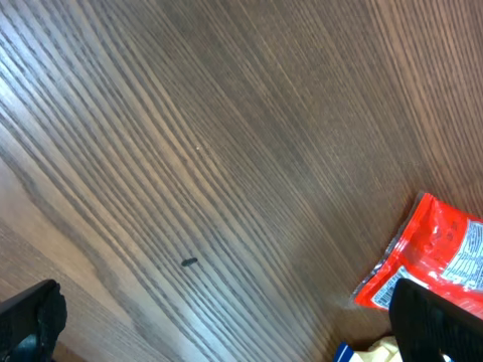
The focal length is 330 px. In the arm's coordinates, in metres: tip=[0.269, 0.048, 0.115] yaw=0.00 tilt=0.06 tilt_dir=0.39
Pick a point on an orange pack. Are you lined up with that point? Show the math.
Orange pack: pixel (450, 251)
Spot straight below the gripper: (216, 150)
Offset right in the image ≈ 0.171 m
Offset up in the image ≈ -0.075 m
Image right, in the arm's axes = (cos(yaw), sin(yaw)) = (cos(0.00), sin(0.00)) = (1.000, 0.000)
Image up, in the arm's axes = (-sin(yaw), cos(yaw)) = (0.000, 1.000)
Move = offset right × image right + offset up × image up = 0.171 × (1.000, 0.000) + (-0.075) × (0.000, 1.000) = (0.171, -0.075) m
New position = tip + move = (0.269, 0.048) + (0.171, -0.075) = (0.440, -0.027) m
Distance to move = √(0.171² + (-0.075)²) = 0.187 m
Lined up (within 0.02 m)? 0.187 ≥ 0.02, so no
